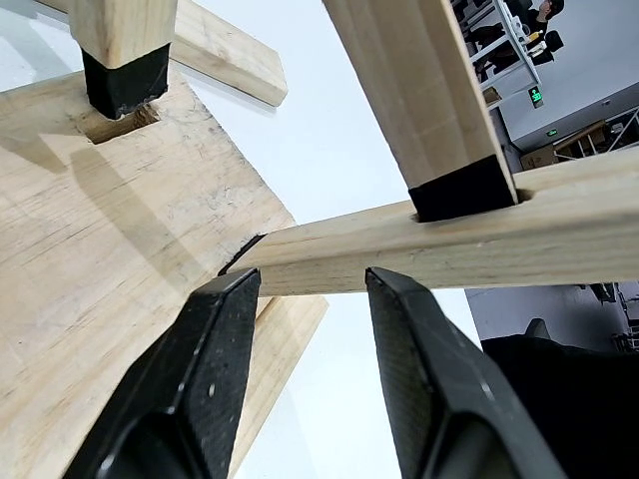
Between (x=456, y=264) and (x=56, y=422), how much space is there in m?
0.142

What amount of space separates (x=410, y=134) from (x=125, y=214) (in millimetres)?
120

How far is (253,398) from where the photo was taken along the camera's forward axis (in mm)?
152

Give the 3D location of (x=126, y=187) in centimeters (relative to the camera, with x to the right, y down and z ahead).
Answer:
(-8.4, -3.2, 13.6)

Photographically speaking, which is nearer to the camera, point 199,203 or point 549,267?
point 549,267

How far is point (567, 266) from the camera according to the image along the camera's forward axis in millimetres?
83

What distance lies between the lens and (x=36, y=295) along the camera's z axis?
4.16 inches

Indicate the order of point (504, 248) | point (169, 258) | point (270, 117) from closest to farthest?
1. point (504, 248)
2. point (169, 258)
3. point (270, 117)

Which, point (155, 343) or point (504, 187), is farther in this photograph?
point (504, 187)

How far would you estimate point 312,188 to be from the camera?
0.262m

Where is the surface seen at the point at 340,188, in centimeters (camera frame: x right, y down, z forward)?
(2.5, -6.8, 29.0)

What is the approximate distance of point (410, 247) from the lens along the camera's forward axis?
10.3 centimetres

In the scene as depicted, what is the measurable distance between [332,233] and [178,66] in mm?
165

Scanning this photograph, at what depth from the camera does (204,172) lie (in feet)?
0.538

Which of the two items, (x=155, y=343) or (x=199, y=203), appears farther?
(x=199, y=203)

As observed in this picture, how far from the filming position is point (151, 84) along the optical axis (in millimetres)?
134

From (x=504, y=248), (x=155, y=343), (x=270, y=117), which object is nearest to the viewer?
(x=155, y=343)

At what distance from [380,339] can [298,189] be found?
0.186 meters

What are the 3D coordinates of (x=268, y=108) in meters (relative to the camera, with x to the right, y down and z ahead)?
(-0.039, -0.125, 0.251)

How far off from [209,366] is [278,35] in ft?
1.070

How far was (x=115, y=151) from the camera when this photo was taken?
13.6cm

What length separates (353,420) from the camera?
0.727ft

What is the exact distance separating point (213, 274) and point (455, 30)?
13.3 centimetres
